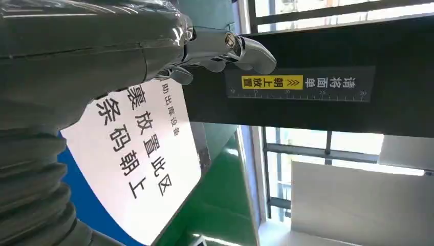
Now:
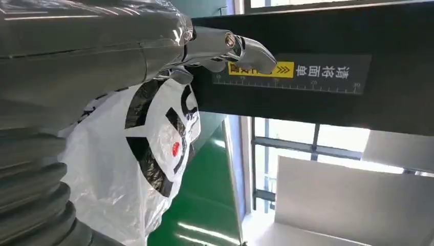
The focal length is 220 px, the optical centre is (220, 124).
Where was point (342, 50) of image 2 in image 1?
[347, 62]
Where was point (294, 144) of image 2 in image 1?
[307, 149]
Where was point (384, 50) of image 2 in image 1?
[387, 61]
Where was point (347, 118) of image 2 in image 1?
[357, 125]
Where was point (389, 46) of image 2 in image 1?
[391, 57]
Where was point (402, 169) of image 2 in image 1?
[422, 171]
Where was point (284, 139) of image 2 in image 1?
[296, 144]
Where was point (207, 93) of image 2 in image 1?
[222, 106]
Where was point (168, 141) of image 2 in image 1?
moved
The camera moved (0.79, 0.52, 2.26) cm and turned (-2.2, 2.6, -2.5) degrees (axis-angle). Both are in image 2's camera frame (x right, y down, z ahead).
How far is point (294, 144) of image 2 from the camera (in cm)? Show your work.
Match in image 1: (307, 149)
Lens distortion: small
Corrected for the turn = (307, 149) rotated by (2.2, -2.6, 2.5) degrees = (294, 144)
Disparity in x = 294 - 294 = 0 px, too small to triangulate
Depth by eye ≈ 201.6 cm
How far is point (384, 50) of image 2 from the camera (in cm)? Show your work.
Match in image 1: (387, 61)
Lens distortion: small
Corrected for the turn = (387, 61) rotated by (2.2, -2.6, 2.5) degrees = (376, 61)
Disparity in y = 61 - 50 = 11 px
Pixels from centre = 61 - 124 = -63 px
Depth = (focal length · move down - pixels from centre · move ahead) / disparity = (220 · 0.52 - (-63) · 2.26) / 11 = (114.4 - (-142.38)) / 11 = 256.78 / 11 = 23.3 cm
